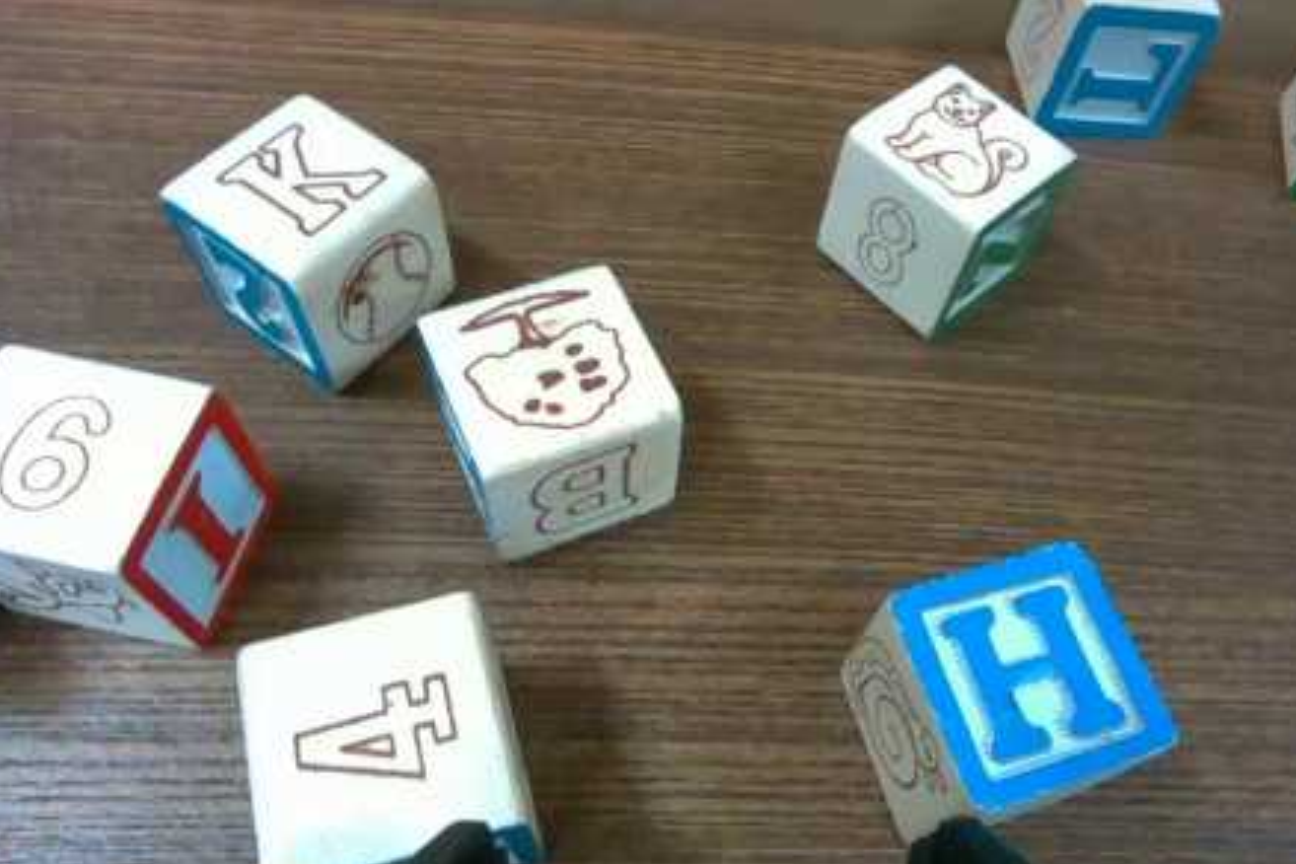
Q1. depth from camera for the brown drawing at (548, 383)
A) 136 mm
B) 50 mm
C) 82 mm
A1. A

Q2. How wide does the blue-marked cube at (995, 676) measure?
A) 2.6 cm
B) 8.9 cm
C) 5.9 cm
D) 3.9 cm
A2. D

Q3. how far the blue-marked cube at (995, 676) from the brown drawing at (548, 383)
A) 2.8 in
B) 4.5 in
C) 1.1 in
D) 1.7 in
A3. A

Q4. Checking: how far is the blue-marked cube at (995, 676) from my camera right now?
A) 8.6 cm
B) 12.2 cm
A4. B

